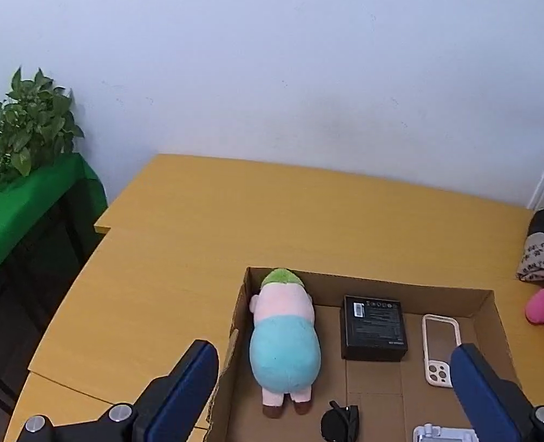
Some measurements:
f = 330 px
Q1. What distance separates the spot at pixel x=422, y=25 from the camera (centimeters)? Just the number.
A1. 70.4

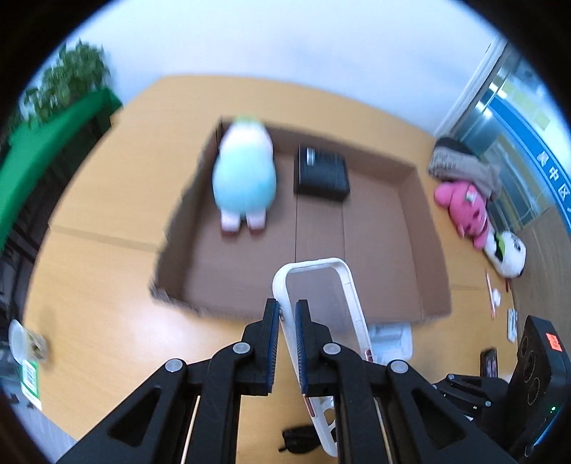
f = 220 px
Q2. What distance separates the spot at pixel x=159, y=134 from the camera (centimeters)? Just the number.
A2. 43.1

